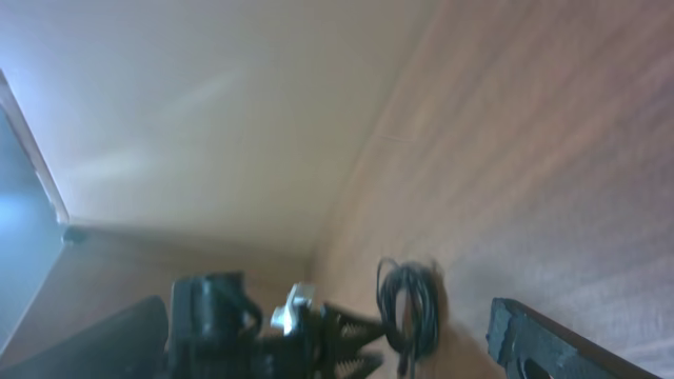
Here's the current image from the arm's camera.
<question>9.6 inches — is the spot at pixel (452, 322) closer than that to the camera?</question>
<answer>no</answer>
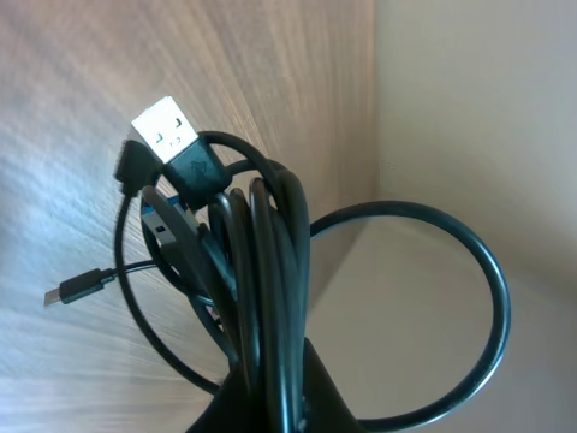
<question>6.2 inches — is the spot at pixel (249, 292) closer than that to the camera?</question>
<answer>yes</answer>
